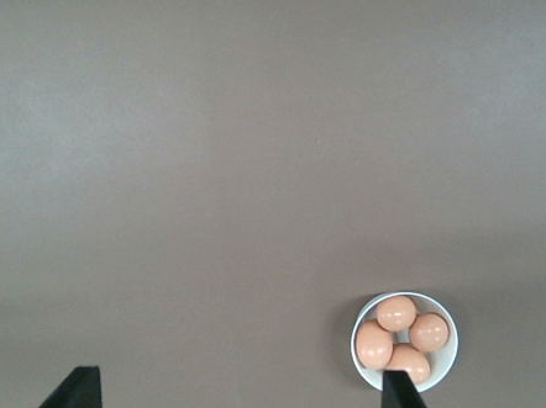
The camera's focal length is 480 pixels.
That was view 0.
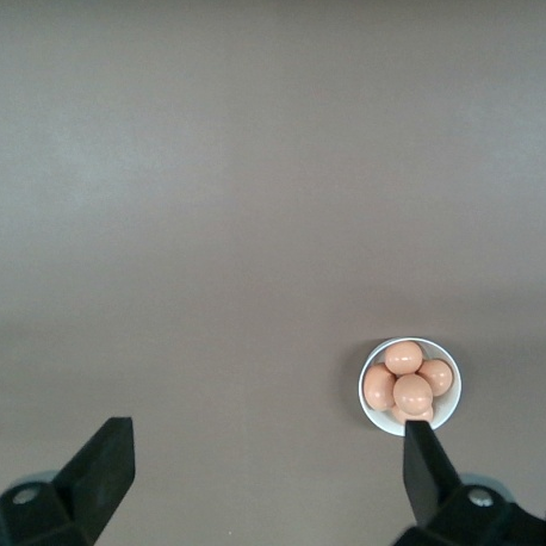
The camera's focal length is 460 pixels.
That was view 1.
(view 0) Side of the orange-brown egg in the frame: right.
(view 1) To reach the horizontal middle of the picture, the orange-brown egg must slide left.
